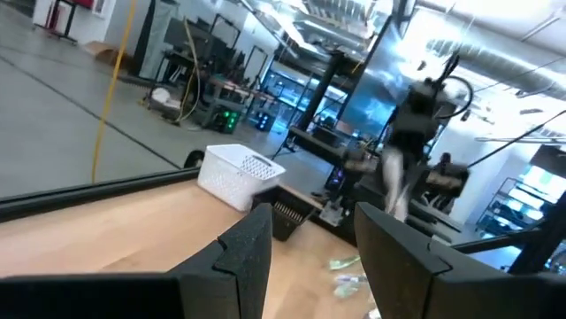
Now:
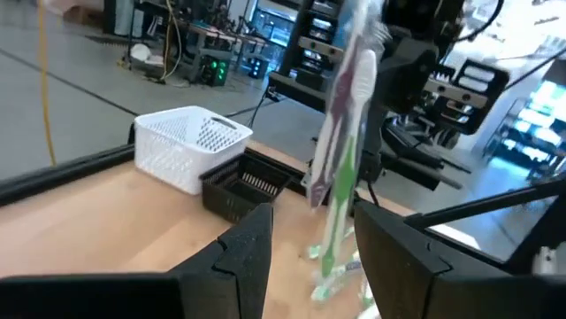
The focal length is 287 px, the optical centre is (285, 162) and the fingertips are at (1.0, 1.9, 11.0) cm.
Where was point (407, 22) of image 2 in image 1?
[411, 104]
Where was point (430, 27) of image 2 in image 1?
[430, 109]
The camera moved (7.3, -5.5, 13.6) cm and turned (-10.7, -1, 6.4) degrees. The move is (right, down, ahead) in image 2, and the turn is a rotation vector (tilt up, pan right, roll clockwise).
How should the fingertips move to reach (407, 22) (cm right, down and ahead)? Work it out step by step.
Match in image 1: (411, 104)
Lens distortion: small, but the point shifts too little to triangulate reliably
Estimated depth ≈ 25.4 cm
Right of the camera ≈ 10.9 cm
Down from the camera ≈ -12.5 cm
From the fingertips = (right, down, depth) − fingertips = (10.9, -12.5, 25.4) − (1.0, 1.9, 11.0) = (9.9, -14.4, 14.4) cm
Is that point where the fingertips would close? no
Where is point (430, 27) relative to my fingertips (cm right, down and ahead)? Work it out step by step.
Match in image 1: (430, 109)
Lens distortion: small
Corrected for the turn = (430, 109) rotated by (10.7, 1, -6.4) degrees = (435, 32)
Disparity in x = 435 − 430 = 5 px, too small to triangulate
Estimated depth ≈ 24.8 cm
Right of the camera ≈ 12.7 cm
Down from the camera ≈ -11.7 cm
From the fingertips = (right, down, depth) − fingertips = (12.7, -11.7, 24.8) − (1.0, 1.9, 11.0) = (11.7, -13.6, 13.8) cm
Is that point where the fingertips would close? no
